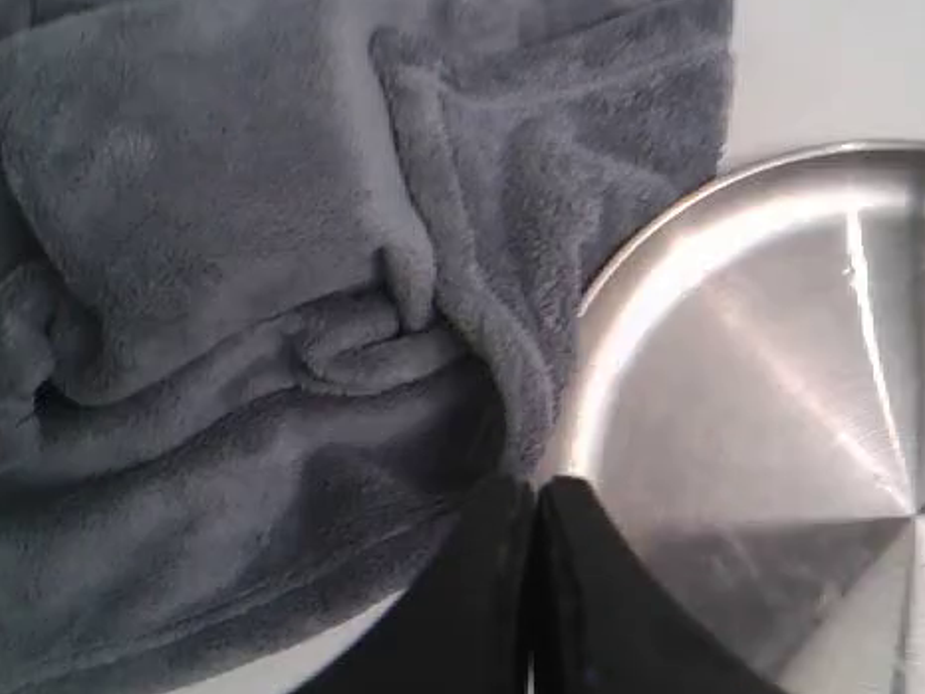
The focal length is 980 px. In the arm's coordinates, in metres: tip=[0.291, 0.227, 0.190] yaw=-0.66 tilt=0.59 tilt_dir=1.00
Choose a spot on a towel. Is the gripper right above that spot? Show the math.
Towel: at (227, 266)
Where the gripper would land: (548, 576)
Gap right in the picture: about -0.090 m
Gap up in the picture: about 0.083 m
Picture right, in the arm's axes = (cos(yaw), sin(yaw)) = (cos(-0.66), sin(-0.66)) = (0.790, -0.613)
Picture up, in the arm's axes = (-sin(yaw), cos(yaw)) = (0.613, 0.790)
Move = gap right * picture right + gap up * picture up = -0.090 * (0.790, -0.613) + 0.083 * (0.613, 0.790) = (-0.020, 0.121) m
New position = tip + move = (0.291, 0.227) + (-0.020, 0.121) = (0.271, 0.348) m
Length of the move = sqrt((-0.020)^2 + 0.121^2) = 0.123 m
Lined up (within 0.02 m)? 0.123 >= 0.02, so no
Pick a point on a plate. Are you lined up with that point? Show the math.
Plate: at (842, 425)
Where the gripper would land: (548, 576)
Gap right in the picture: about 0.100 m
Gap up in the picture: about 0.052 m
Picture right, in the arm's axes = (cos(yaw), sin(yaw)) = (cos(-0.66), sin(-0.66)) = (0.790, -0.613)
Picture up, in the arm's axes = (-sin(yaw), cos(yaw)) = (0.613, 0.790)
Move = gap right * picture right + gap up * picture up = 0.100 * (0.790, -0.613) + 0.052 * (0.613, 0.790) = (0.111, -0.020) m
New position = tip + move = (0.291, 0.227) + (0.111, -0.020) = (0.402, 0.207) m
Length of the move = sqrt(0.111^2 + (-0.020)^2) = 0.113 m
Lined up (within 0.02 m)? 0.113 >= 0.02, so no
